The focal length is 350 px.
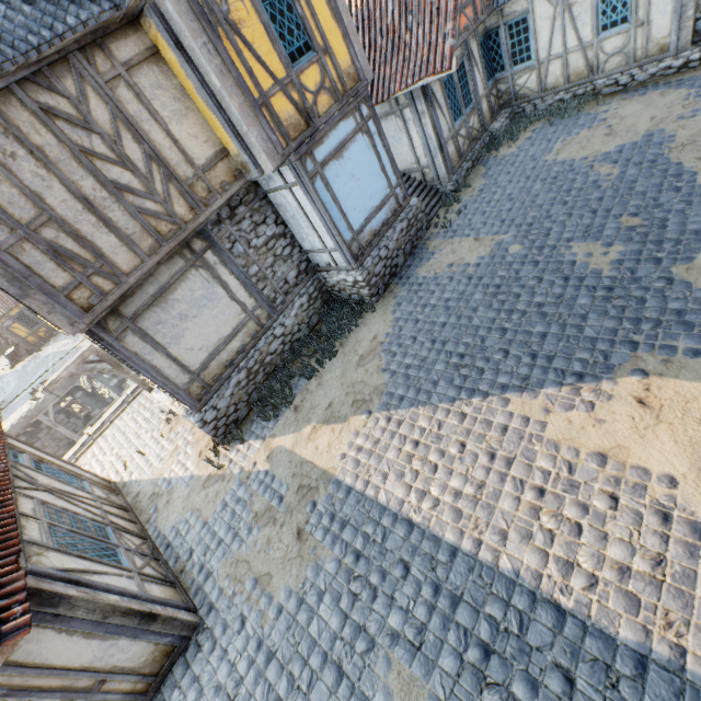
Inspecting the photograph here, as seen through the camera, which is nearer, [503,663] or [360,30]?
[503,663]

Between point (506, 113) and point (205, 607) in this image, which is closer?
point (205, 607)

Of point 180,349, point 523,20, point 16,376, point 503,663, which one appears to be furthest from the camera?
point 16,376

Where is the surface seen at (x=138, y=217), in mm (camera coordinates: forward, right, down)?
(6219, -3760, -2361)

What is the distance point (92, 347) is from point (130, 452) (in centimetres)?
346

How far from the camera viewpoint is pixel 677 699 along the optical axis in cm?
320

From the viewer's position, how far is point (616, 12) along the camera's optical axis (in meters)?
9.66

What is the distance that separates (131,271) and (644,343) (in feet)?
28.3

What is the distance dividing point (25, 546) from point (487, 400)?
7090mm

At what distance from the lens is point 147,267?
21.1 ft

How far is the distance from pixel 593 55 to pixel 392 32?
630cm

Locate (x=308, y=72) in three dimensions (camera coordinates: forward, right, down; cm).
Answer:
(728, -88, -577)

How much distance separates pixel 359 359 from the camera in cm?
827

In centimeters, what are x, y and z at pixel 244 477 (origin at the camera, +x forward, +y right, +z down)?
(756, -228, 273)

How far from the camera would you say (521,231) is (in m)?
8.52

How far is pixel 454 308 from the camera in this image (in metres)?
7.90

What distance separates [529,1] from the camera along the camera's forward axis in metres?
10.4

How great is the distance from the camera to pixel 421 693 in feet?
13.2

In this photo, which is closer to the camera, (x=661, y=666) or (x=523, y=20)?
(x=661, y=666)

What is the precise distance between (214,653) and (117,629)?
4.89ft

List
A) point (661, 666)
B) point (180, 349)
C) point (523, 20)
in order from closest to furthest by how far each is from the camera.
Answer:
point (661, 666) → point (180, 349) → point (523, 20)

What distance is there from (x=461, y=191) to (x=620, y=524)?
1006cm

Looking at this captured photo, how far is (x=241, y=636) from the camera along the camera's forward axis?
213 inches
